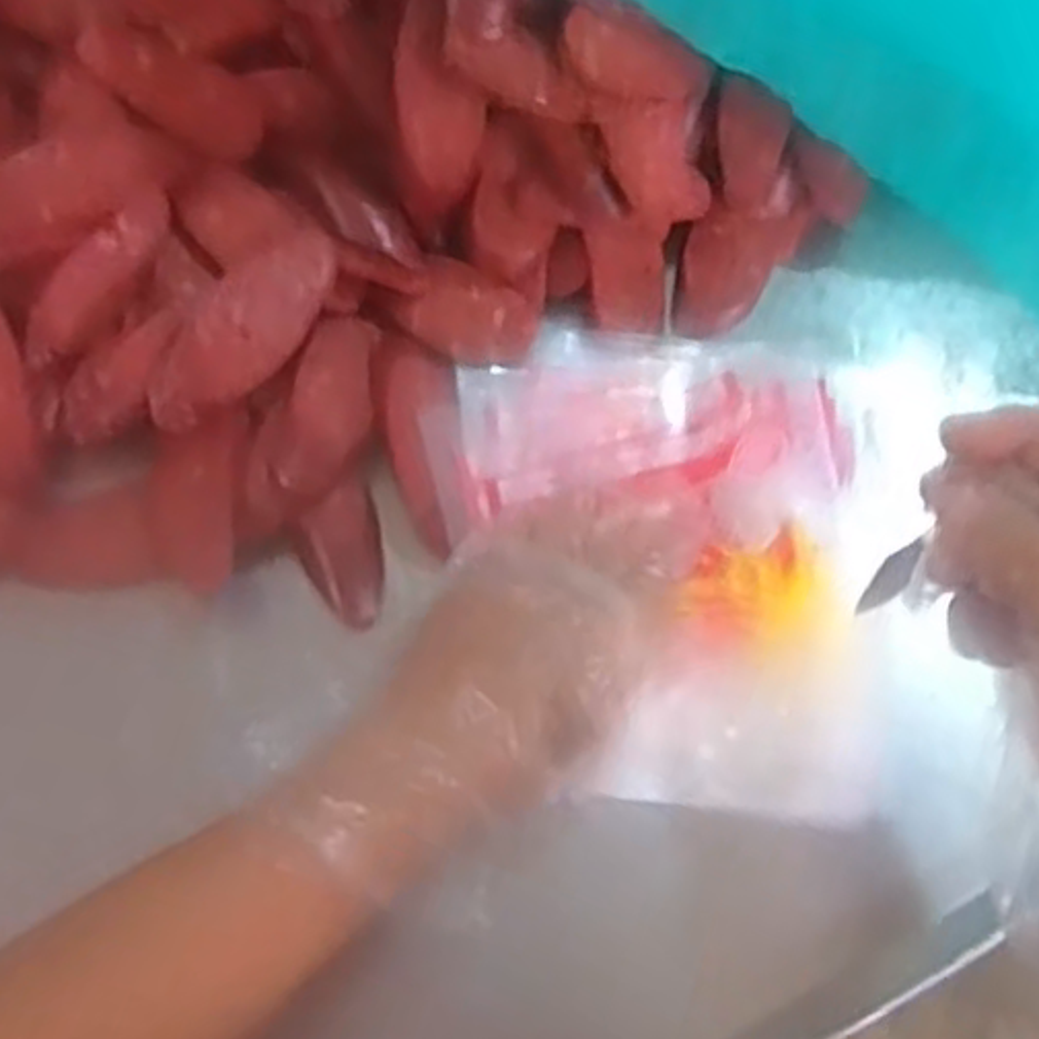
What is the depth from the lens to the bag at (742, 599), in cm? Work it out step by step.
Opposite edges: (650, 340), (650, 802)
Actual size parallel to the image plane ≈ 18.4 cm
Size in pixels = 802 - 340 = 462 px
Focal length ≈ 1280 px
Depth = focal length × actual size / size in pixels = 1280 × 18.4 / 462 = 51.0 cm
